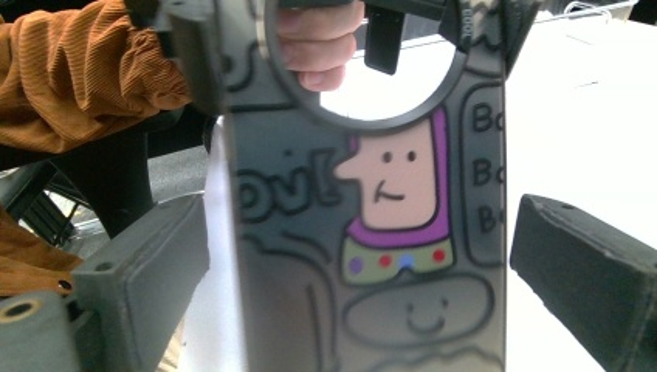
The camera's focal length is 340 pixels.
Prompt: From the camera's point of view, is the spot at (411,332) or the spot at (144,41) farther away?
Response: the spot at (144,41)

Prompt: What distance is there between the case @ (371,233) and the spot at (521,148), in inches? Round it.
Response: 9 inches

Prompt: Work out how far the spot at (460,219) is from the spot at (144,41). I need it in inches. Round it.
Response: 11 inches

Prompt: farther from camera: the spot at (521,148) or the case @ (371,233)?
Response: the spot at (521,148)

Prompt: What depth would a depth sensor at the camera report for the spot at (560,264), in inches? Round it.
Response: 3 inches

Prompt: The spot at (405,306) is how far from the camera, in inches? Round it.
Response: 3 inches

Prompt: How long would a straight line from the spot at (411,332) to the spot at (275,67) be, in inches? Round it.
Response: 3 inches

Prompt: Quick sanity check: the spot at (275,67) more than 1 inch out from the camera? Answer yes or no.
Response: yes

